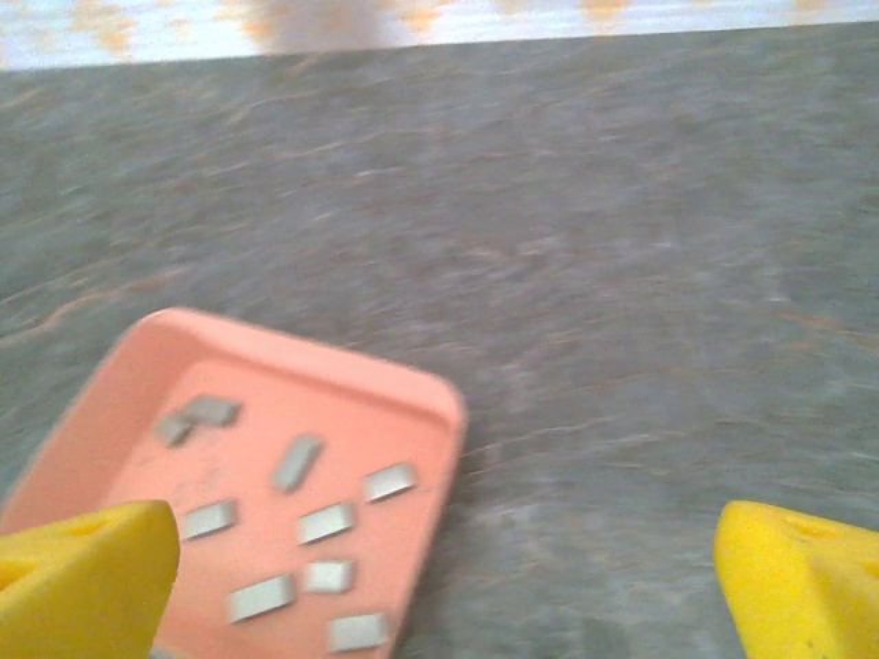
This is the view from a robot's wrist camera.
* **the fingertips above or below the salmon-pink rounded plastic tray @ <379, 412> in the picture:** below
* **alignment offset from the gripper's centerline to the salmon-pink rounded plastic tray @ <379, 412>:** left by 0.034 m, then down by 0.087 m
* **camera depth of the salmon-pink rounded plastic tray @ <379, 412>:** 0.274 m
